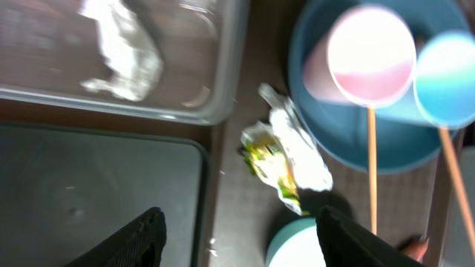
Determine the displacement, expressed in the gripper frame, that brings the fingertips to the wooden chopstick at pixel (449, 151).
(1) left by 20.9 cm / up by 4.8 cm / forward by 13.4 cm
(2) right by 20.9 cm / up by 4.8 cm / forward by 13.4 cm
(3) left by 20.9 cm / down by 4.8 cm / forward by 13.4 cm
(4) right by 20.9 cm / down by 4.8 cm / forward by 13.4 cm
(4)
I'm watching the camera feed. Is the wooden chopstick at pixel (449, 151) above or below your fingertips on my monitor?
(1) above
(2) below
(1)
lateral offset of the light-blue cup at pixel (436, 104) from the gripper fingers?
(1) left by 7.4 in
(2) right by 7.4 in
(2)
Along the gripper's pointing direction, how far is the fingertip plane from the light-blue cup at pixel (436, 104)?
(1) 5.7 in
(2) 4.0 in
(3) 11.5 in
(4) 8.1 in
(1)
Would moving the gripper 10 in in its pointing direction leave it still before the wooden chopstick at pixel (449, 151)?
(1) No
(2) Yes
(1)
